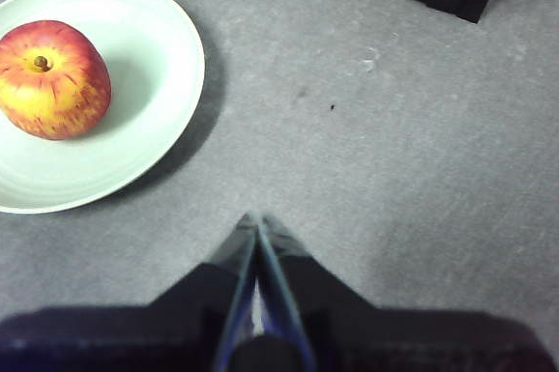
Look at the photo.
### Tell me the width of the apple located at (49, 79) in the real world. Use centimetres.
Just about 6.4 centimetres.

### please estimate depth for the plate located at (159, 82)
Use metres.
0.327 metres or so.

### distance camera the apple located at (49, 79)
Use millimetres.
Around 256 millimetres.

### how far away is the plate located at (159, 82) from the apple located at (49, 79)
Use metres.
About 0.086 metres, straight-line.

